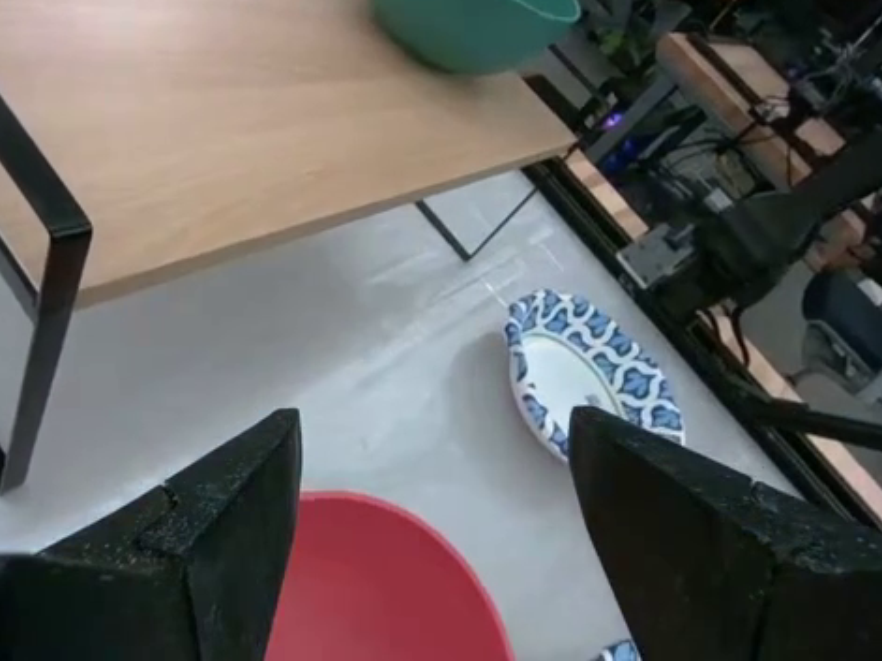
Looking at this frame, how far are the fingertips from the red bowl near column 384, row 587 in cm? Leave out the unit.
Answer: 19.1
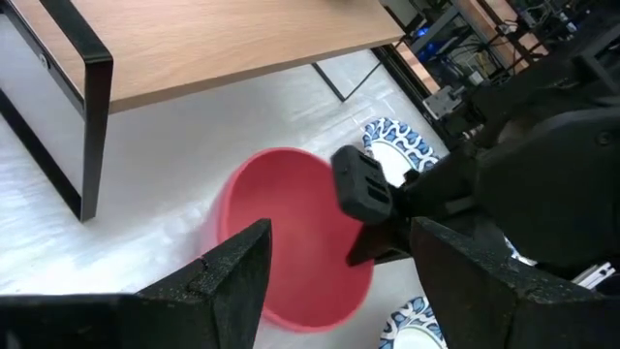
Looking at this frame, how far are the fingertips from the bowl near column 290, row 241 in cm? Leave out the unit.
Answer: 20.6
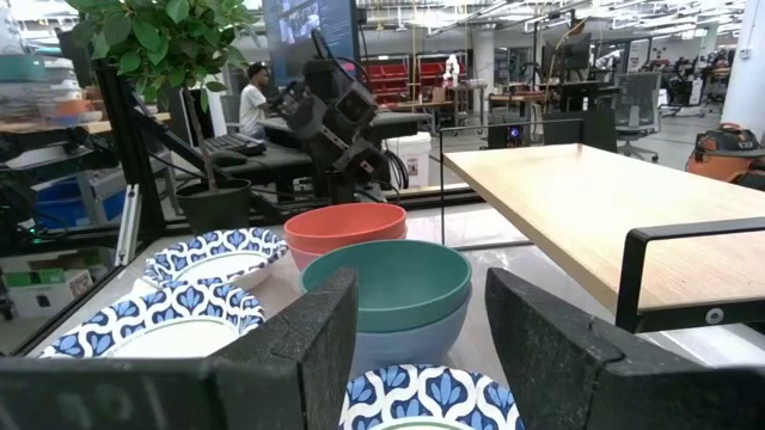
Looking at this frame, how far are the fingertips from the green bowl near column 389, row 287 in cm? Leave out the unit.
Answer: 30.0
